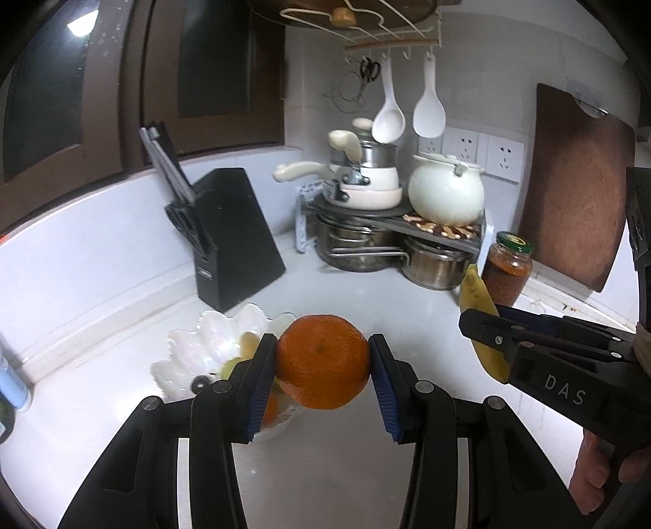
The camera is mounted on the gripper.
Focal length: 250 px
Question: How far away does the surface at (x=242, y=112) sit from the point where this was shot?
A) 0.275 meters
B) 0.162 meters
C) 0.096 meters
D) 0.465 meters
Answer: D) 0.465 meters

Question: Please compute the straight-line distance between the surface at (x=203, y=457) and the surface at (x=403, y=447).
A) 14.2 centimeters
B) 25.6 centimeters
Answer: B) 25.6 centimeters

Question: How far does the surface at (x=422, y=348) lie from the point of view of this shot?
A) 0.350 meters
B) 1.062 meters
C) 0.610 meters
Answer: A) 0.350 meters

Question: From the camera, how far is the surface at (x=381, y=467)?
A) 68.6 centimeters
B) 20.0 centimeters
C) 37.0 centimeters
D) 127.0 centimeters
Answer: B) 20.0 centimeters

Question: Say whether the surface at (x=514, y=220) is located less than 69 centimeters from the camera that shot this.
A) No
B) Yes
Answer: B) Yes

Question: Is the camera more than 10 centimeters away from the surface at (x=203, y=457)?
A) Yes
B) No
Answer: B) No

